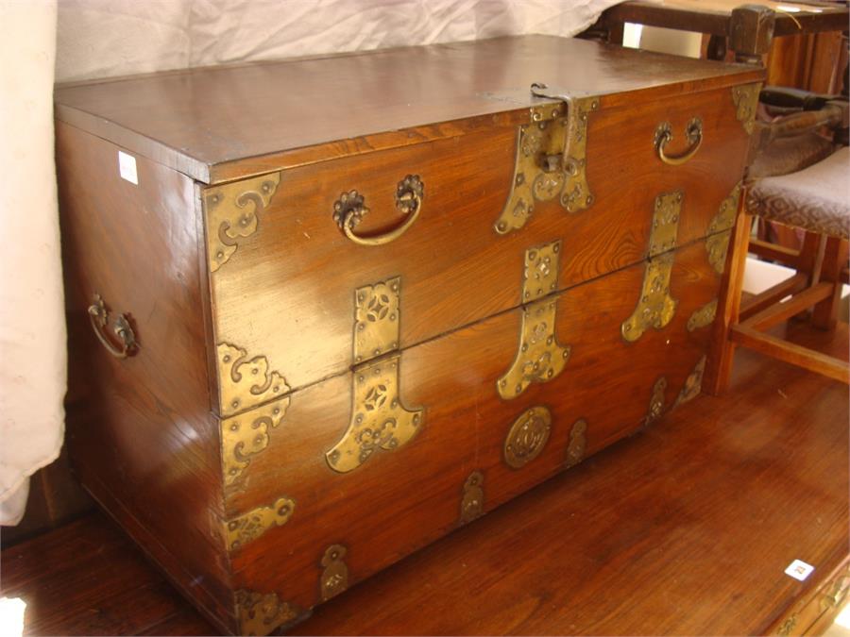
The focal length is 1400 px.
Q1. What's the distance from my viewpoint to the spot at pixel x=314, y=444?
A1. 1.68 m

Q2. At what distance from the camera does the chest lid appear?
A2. 1.76 m

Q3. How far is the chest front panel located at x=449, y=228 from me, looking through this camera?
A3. 1.71 m

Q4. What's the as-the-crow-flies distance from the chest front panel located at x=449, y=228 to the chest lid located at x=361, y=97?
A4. 0.21 m

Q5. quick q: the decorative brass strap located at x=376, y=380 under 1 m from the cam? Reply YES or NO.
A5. NO

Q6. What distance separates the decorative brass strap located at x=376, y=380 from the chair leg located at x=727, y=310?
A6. 0.88 m

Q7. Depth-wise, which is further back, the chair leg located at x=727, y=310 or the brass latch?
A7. The chair leg

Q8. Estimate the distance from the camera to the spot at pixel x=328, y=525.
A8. 1.75 m

